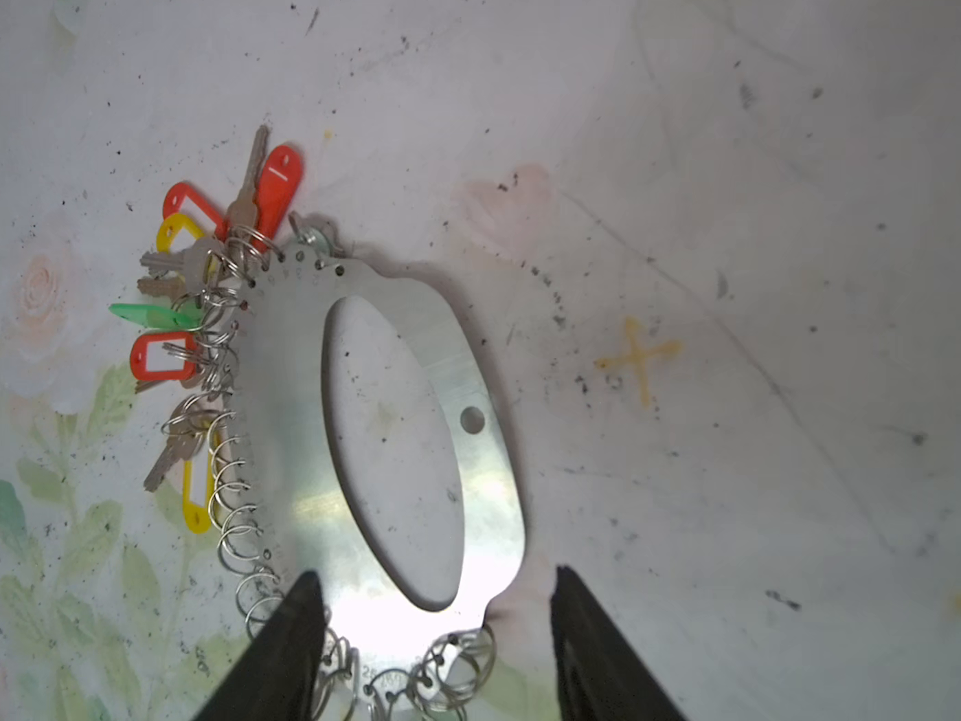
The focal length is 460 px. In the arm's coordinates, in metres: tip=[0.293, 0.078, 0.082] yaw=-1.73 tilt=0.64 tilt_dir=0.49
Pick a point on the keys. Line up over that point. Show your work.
Keys: pixel (194, 286)
Going straight down, the gripper lands at: (519, 491)
Error right in the picture ~ -0.161 m
Error up in the picture ~ 0.076 m
Picture right, in the arm's axes = (cos(yaw), sin(yaw)) = (cos(-1.73), sin(-1.73)) = (-0.159, -0.987)
Picture up, in the arm's axes = (-sin(yaw), cos(yaw)) = (0.987, -0.159)
Move = error right * picture right + error up * picture up = -0.161 * (-0.159, -0.987) + 0.076 * (0.987, -0.159) = (0.101, 0.147) m
New position = tip + move = (0.293, 0.078) + (0.101, 0.147) = (0.394, 0.225) m
Distance to move = sqrt(0.101**2 + 0.147**2) = 0.178 m
Lined up before the move (within 0.02 m)? 0.178 >= 0.02, so no
